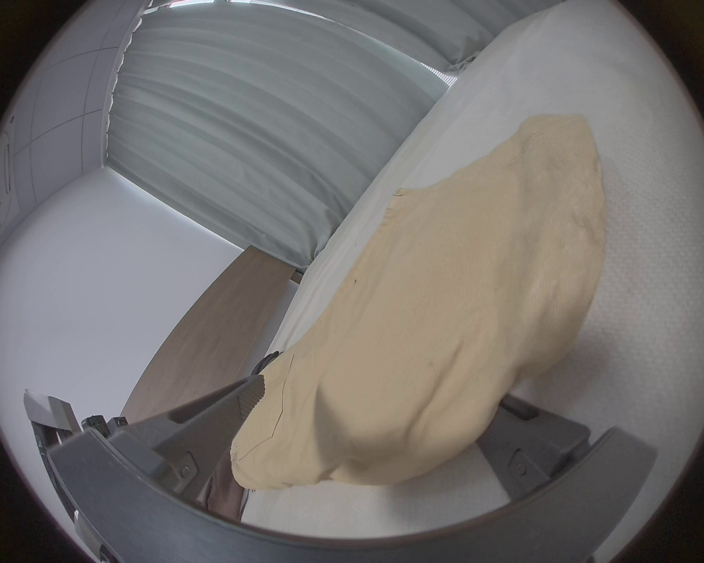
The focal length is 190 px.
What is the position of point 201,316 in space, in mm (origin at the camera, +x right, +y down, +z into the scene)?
(-769, 180, 813)

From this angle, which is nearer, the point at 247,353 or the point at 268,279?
the point at 247,353

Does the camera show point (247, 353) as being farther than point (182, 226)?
No

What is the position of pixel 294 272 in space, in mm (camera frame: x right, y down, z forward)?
(-408, -66, 1354)

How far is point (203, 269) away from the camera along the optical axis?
102.2 cm

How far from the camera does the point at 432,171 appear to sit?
0.730 feet

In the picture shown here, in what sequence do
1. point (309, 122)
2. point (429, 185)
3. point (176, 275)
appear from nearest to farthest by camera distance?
point (429, 185), point (309, 122), point (176, 275)

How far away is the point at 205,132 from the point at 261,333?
127.3cm

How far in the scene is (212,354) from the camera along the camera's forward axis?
29.04 inches

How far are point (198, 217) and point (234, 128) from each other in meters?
0.69

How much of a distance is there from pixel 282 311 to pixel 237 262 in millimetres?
444

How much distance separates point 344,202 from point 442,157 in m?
0.91

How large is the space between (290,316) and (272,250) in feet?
2.35

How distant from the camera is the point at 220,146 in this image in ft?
2.83

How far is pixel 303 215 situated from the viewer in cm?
112.9

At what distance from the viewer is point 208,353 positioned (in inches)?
28.65

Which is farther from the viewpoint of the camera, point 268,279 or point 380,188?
point 268,279

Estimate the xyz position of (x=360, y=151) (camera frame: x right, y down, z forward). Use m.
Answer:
(0.049, -0.674, 0.865)

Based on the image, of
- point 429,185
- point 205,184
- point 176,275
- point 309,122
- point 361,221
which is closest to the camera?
point 429,185

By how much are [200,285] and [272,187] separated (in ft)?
2.41

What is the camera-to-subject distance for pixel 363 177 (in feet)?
3.15

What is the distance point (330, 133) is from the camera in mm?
815

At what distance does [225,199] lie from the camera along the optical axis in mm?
1075
